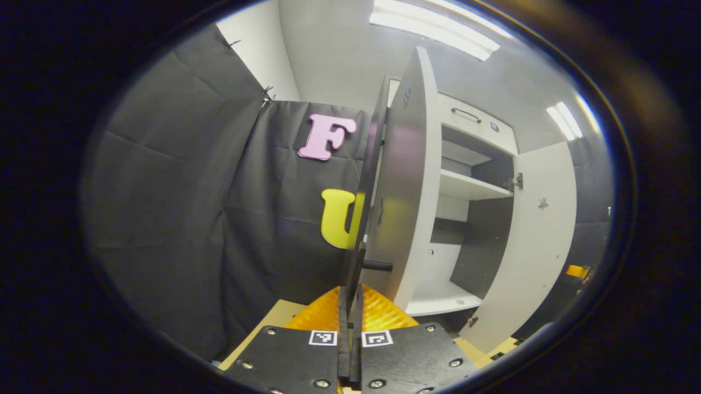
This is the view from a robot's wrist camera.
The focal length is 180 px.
> The surface at (x=306, y=264) — depth (cm)?
60.3 cm.
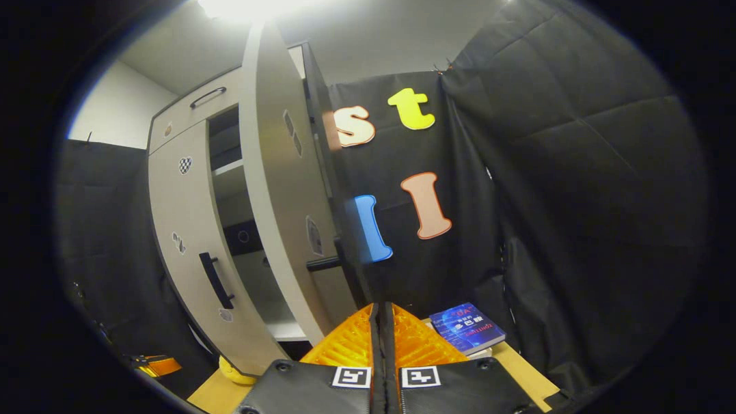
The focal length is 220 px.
> The black cloth wall at (x=557, y=201) — depth (cm)?
50.0 cm.
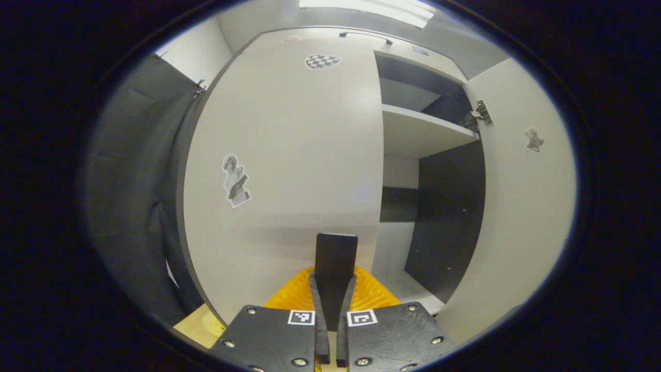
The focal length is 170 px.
> The surface at (x=300, y=173) — depth (cm)?
15.3 cm.
